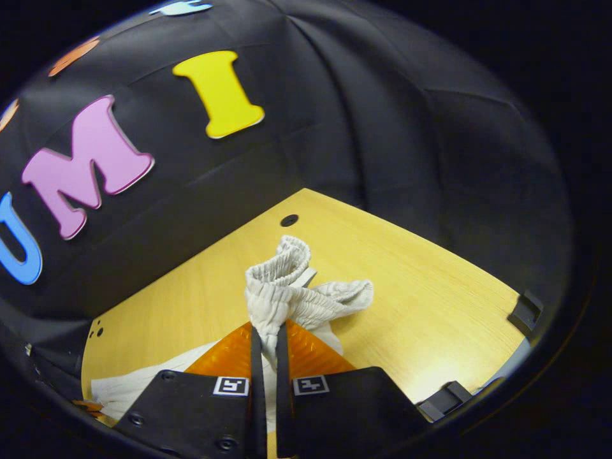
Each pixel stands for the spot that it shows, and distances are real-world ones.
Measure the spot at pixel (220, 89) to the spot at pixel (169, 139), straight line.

7.3 inches

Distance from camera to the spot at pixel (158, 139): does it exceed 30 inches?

no

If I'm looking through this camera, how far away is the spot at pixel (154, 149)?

13.3 inches

